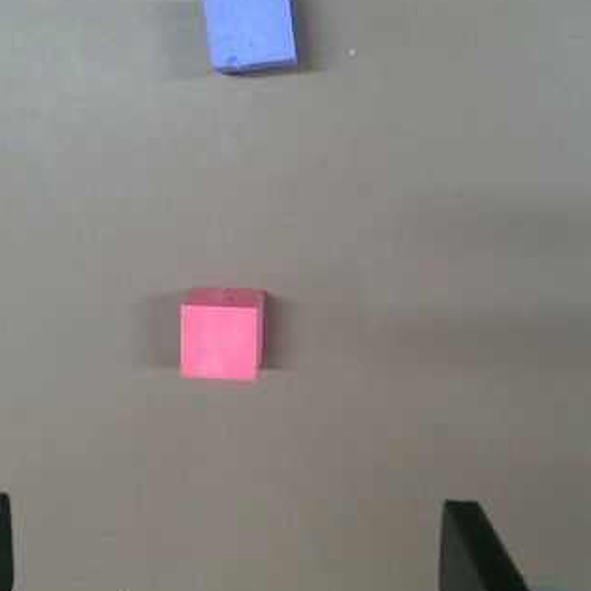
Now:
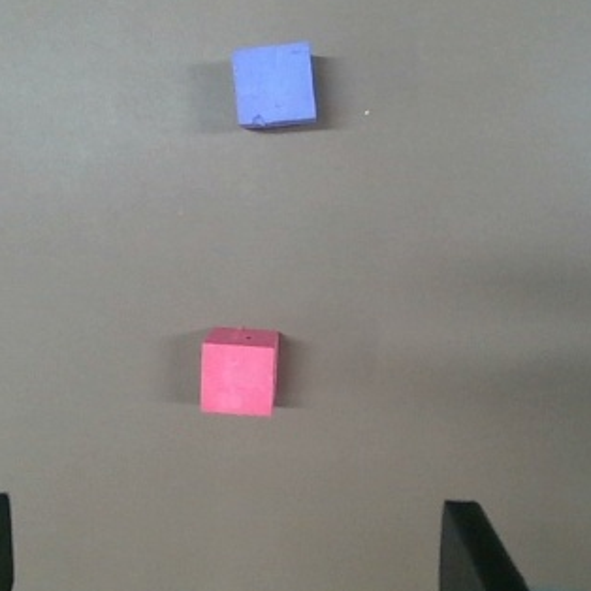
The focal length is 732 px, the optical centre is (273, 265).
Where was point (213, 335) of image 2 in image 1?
[193, 296]
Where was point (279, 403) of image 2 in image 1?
[265, 366]
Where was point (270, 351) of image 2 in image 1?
[253, 311]
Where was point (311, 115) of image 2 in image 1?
[290, 56]
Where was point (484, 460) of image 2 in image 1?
[482, 419]
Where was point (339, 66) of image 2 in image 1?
[320, 2]
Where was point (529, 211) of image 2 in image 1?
[529, 156]
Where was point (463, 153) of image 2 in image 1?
[457, 94]
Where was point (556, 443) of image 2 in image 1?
[557, 400]
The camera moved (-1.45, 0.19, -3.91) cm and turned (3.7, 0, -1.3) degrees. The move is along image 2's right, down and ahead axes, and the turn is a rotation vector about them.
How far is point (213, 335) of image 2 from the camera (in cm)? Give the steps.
Same point in image 1: (193, 296)
Lens distortion: small
Corrected for the turn = (193, 296) rotated by (-3.7, 0, 1.3) degrees = (191, 342)
Shift in x = 191 - 213 = -22 px
Pixels from centre = 191 - 273 = -82 px
Depth = (focal length * move right - pixels from centre * move ahead) / shift = (732 * (-1.45) - (-82) * (-3.91)) / (-22) = (-1061.4 - 320.62) / (-22) = -1382.02 / (-22) = 62.8 cm
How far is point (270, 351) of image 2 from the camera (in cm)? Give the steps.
Same point in image 1: (253, 311)
Lens distortion: small
Corrected for the turn = (253, 311) rotated by (-3.7, 0, 1.3) degrees = (251, 358)
Shift in x = 251 - 270 = -19 px
Pixels from centre = 251 - 273 = -22 px
Depth = (focal length * move right - pixels from centre * move ahead) / shift = (732 * (-1.45) - (-22) * (-3.91)) / (-19) = (-1061.4 - 86.02) / (-19) = -1147.42 / (-19) = 60.4 cm
